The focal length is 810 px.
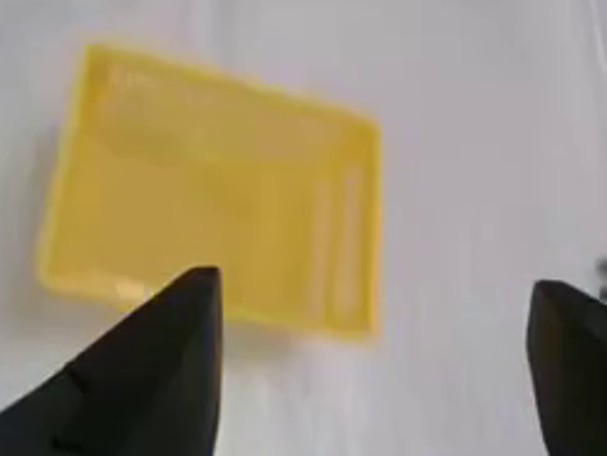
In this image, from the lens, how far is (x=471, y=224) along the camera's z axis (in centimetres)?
48.5

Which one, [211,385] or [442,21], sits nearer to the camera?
[211,385]

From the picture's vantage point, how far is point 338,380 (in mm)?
419

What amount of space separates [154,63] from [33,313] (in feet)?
0.41

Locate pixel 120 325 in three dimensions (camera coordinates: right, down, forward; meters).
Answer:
(-0.019, 0.010, 0.085)

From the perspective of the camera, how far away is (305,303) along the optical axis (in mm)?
414

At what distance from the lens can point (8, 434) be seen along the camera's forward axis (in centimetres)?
6.3

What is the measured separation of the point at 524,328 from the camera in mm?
480

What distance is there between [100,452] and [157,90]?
13.09 inches

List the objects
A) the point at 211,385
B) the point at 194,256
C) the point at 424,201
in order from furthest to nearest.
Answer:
the point at 424,201 → the point at 194,256 → the point at 211,385

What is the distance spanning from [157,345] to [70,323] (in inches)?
11.97

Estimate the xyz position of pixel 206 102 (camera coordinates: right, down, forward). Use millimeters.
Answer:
(-47, -61, 389)

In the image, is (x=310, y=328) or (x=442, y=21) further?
(x=442, y=21)

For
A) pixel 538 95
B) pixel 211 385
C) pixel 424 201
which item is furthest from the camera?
pixel 538 95

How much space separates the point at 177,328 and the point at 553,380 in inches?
1.87

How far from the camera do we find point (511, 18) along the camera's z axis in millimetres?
548

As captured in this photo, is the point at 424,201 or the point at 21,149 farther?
the point at 424,201

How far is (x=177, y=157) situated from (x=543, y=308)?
319 millimetres

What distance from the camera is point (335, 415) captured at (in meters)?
0.41

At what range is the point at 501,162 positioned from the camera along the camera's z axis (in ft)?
1.67

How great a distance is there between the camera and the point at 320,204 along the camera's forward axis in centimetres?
43.4

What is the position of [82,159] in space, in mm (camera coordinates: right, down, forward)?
(-105, -33, 384)

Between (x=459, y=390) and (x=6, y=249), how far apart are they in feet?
0.82
